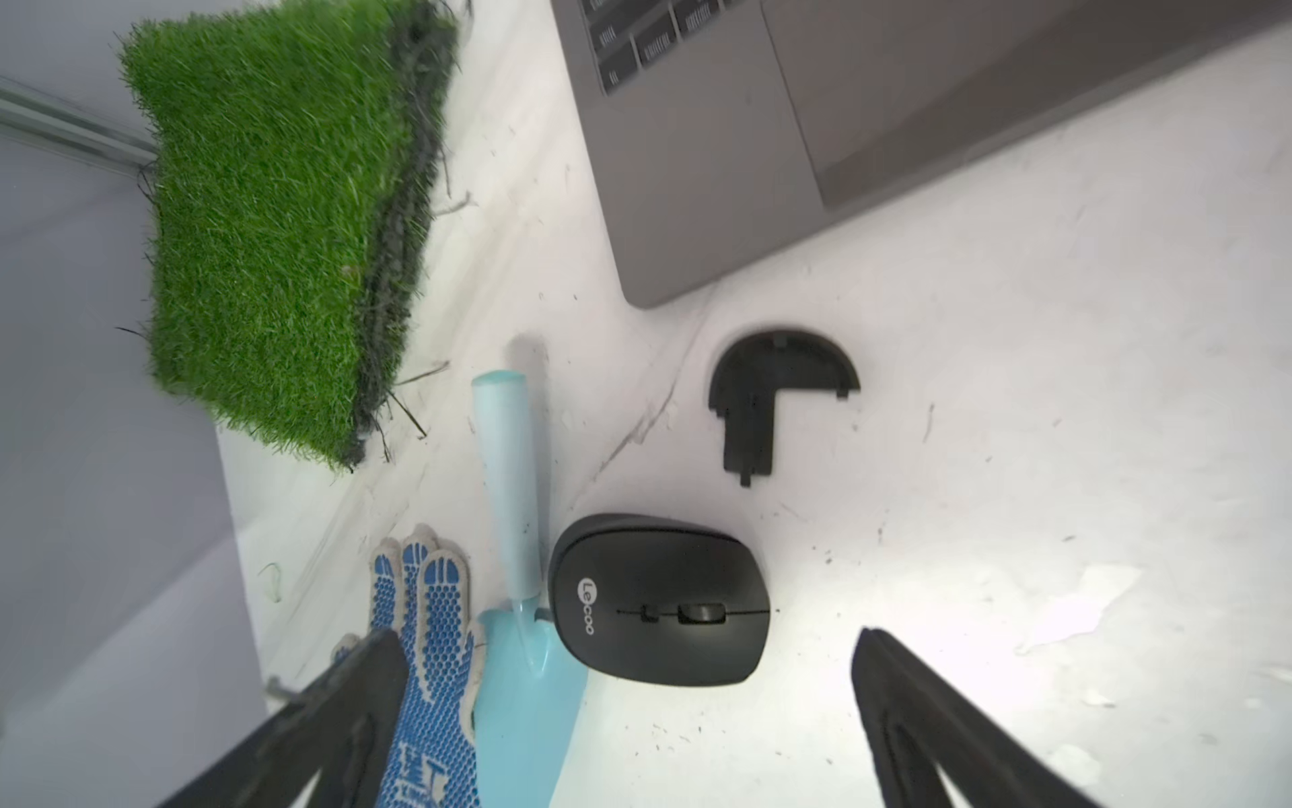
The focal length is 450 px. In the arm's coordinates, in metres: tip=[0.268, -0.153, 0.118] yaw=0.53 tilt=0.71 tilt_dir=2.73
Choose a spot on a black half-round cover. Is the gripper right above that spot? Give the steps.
Black half-round cover: pixel (767, 388)
Spot straight below the gripper: (740, 557)
Offset right in the image ≈ 0.011 m
Offset up in the image ≈ 0.061 m
Image right, in the arm's axes = (cos(yaw), sin(yaw)) = (cos(0.53), sin(0.53)) = (0.863, 0.506)
Image up, in the arm's axes = (-sin(yaw), cos(yaw)) = (-0.506, 0.863)
Move = offset right × image right + offset up × image up = 0.011 × (0.863, 0.506) + 0.061 × (-0.506, 0.863) = (-0.021, 0.058) m
Goal = tip + move = (0.268, -0.153) + (-0.021, 0.058) = (0.247, -0.095) m
Distance to move = √((-0.021)² + 0.058²) = 0.062 m
Lined up (within 0.02 m)? 0.062 ≥ 0.02, so no
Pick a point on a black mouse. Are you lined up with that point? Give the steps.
Black mouse: pixel (657, 600)
Spot straight below the gripper: (740, 557)
Offset right in the image ≈ -0.032 m
Offset up in the image ≈ -0.016 m
Image right, in the arm's axes = (cos(yaw), sin(yaw)) = (cos(0.53), sin(0.53)) = (0.863, 0.506)
Image up, in the arm's axes = (-sin(yaw), cos(yaw)) = (-0.506, 0.863)
Move = offset right × image right + offset up × image up = -0.032 × (0.863, 0.506) + (-0.016) × (-0.506, 0.863) = (-0.020, -0.030) m
Goal = tip + move = (0.268, -0.153) + (-0.020, -0.030) = (0.248, -0.183) m
Distance to move = √((-0.020)² + (-0.030)²) = 0.036 m
Lined up (within 0.02 m)? 0.036 ≥ 0.02, so no
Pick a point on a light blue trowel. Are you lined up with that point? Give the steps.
Light blue trowel: pixel (516, 523)
Spot straight below the gripper: (740, 557)
Offset right in the image ≈ -0.103 m
Offset up in the image ≈ 0.007 m
Image right, in the arm's axes = (cos(yaw), sin(yaw)) = (cos(0.53), sin(0.53)) = (0.863, 0.506)
Image up, in the arm's axes = (-sin(yaw), cos(yaw)) = (-0.506, 0.863)
Move = offset right × image right + offset up × image up = -0.103 × (0.863, 0.506) + 0.007 × (-0.506, 0.863) = (-0.092, -0.046) m
Goal = tip + move = (0.268, -0.153) + (-0.092, -0.046) = (0.176, -0.199) m
Distance to move = √((-0.092)² + (-0.046)²) = 0.103 m
Lined up (within 0.02 m)? 0.103 ≥ 0.02, so no
